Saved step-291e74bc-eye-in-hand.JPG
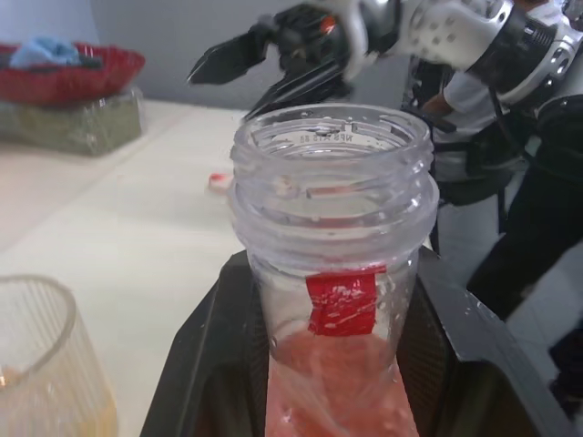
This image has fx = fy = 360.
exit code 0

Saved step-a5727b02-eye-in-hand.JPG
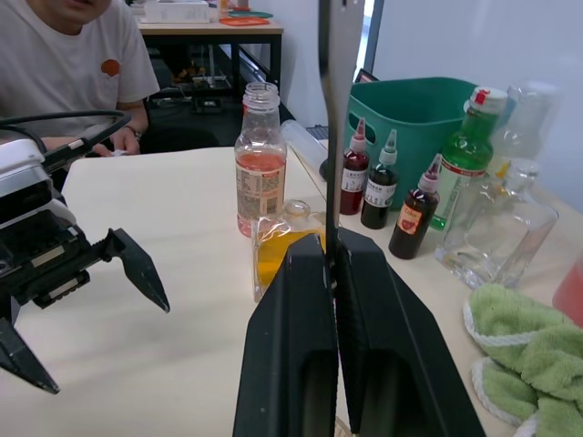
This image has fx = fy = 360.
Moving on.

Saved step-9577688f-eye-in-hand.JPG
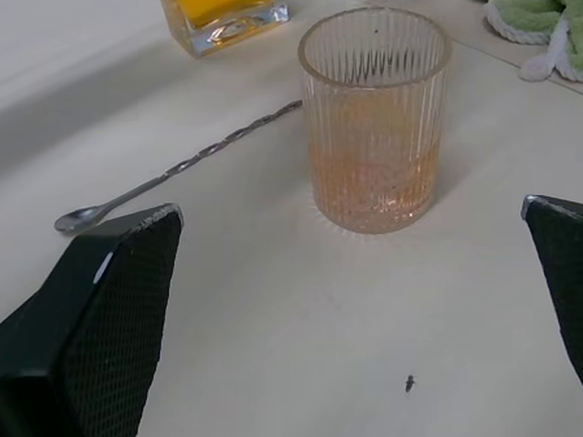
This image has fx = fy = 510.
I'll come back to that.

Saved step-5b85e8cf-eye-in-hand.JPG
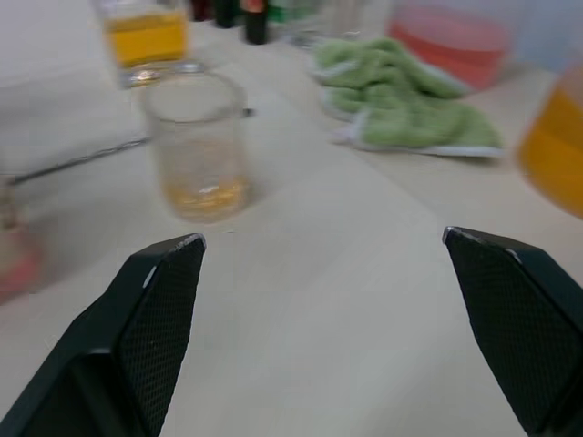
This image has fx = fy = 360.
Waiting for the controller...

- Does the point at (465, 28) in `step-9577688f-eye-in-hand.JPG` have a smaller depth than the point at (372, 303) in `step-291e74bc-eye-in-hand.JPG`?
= Nope
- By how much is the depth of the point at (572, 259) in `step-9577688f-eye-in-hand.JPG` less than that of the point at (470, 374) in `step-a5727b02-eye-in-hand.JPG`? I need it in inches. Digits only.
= 10.1
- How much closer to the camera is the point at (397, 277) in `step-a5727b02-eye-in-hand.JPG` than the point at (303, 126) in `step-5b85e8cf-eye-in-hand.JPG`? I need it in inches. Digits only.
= 12.2
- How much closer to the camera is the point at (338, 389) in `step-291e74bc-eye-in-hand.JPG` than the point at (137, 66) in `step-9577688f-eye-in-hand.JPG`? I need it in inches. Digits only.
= 12.7
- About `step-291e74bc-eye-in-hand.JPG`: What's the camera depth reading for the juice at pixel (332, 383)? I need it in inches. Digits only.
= 2.9
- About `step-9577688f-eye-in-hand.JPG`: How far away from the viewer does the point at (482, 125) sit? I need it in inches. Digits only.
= 12.3
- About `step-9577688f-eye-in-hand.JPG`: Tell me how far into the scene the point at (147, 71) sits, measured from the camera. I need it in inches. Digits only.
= 15.4
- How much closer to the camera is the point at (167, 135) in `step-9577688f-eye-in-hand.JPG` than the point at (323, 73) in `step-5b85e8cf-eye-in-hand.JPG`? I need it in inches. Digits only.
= 3.4
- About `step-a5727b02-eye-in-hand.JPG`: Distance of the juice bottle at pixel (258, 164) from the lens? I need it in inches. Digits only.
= 16.7
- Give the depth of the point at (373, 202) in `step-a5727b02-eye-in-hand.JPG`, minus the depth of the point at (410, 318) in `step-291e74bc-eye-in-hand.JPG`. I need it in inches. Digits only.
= 16.8
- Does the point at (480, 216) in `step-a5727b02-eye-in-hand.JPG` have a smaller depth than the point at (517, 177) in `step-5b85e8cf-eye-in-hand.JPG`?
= Nope
